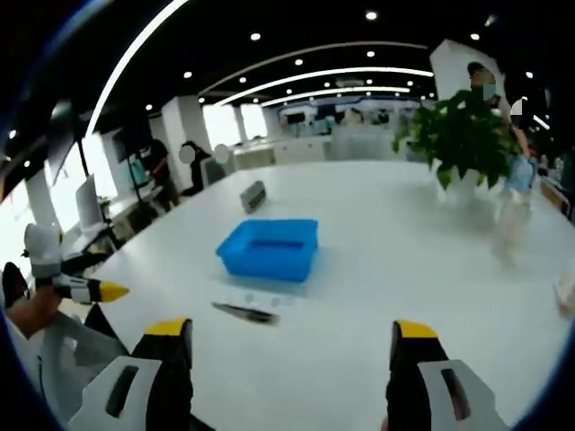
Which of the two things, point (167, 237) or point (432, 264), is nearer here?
point (432, 264)

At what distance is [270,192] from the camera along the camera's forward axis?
0.726 metres

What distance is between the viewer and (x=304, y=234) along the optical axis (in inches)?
15.00

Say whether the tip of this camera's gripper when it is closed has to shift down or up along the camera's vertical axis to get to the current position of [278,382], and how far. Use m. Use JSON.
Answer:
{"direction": "down", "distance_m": 0.113}

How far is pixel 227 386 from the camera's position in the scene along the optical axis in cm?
16.0

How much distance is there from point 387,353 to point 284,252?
0.263m

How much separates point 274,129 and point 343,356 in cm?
622.4

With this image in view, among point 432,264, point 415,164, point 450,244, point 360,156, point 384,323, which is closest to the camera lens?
point 384,323

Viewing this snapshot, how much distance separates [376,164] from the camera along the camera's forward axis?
859mm

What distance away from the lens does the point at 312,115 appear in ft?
16.156

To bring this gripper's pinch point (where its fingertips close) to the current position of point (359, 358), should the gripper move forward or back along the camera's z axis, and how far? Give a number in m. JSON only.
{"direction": "forward", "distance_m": 0.046}

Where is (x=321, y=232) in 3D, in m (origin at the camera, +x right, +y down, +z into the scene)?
(0.069, 0.008, 0.421)

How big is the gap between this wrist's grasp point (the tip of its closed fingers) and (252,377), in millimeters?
132

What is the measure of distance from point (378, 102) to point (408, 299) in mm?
5870

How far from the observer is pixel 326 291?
0.275 meters

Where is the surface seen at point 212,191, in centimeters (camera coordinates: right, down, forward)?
(-41.5, -19.7, 94.4)

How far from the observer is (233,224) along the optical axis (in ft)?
1.765

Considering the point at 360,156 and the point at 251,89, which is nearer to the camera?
the point at 360,156

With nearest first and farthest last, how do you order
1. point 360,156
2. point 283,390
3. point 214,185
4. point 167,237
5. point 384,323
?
point 283,390 < point 384,323 < point 167,237 < point 214,185 < point 360,156

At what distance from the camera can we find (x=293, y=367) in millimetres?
179

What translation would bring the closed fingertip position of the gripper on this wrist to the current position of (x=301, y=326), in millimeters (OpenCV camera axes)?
(11, 68, 104)

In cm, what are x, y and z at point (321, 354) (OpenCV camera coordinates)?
(3.7, 15.0, 18.9)

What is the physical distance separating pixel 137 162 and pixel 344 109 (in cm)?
527.8

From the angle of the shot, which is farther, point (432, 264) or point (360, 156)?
point (360, 156)

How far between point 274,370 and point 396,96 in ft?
20.289

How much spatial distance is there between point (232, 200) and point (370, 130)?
1367 millimetres

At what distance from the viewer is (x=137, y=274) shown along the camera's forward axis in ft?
1.270
